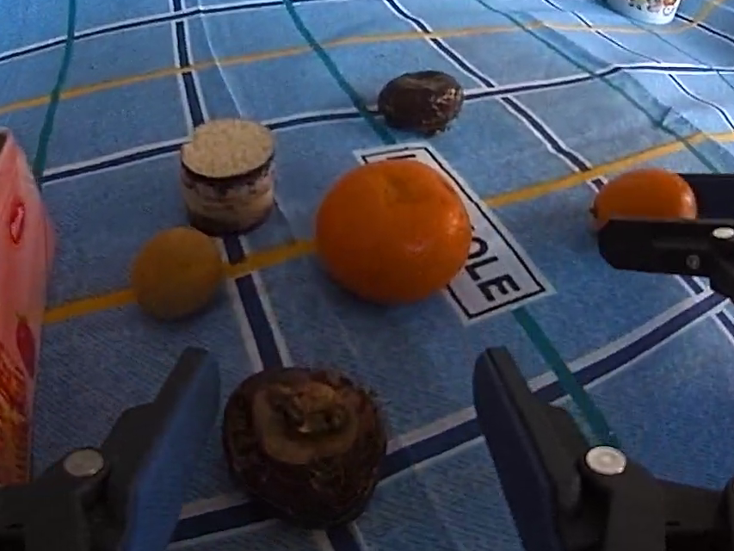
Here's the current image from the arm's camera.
If you covered the half of the photo that doesn't show the layered cake cup, which half would stay visible, left or right?
Answer:
Left
Passing an item from the spot of the yellow-brown round fruit at <177, 274> to the spot of the bigger orange at <394, 232>, which image direction does it move: right or left?
Answer:
Right
If the yellow-brown round fruit at <177, 274> is towed to the left on screen, is it being pulled toward the bigger orange at <394, 232>?
Answer:
No
To make the dark wrinkled brown fruit at <306, 446> as far from the camera as the layered cake cup, which way would the dark wrinkled brown fruit at <306, 446> need to move, away from the camera or toward the camera?
Answer:
Away from the camera
If this scene were split into depth-ordered layers for compositing, would the layer for the dark wrinkled brown fruit at <306, 446> sit above the layer for the layered cake cup?
Answer:
Yes
Panning which way, right or left, would be a mistake if you want the layered cake cup centred in the shot?
Answer:
Right
